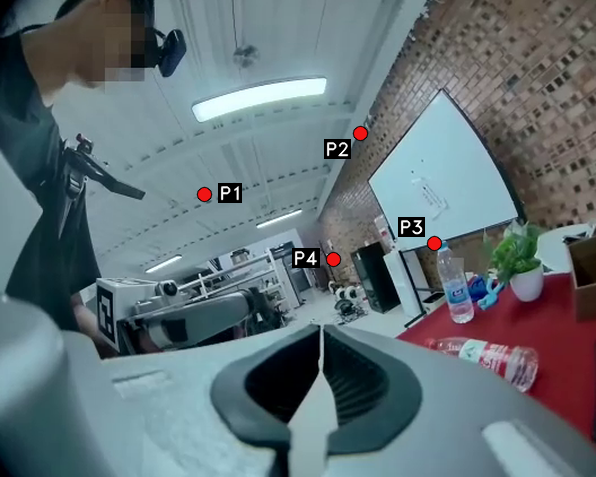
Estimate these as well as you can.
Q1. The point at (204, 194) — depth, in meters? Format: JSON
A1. {"result_m": 3.01}

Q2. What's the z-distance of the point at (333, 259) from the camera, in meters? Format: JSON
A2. {"result_m": 5.07}

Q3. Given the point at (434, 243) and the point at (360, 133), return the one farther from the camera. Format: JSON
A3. {"result": "point at (360, 133)"}

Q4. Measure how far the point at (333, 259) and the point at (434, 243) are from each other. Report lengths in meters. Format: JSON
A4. {"result_m": 3.94}

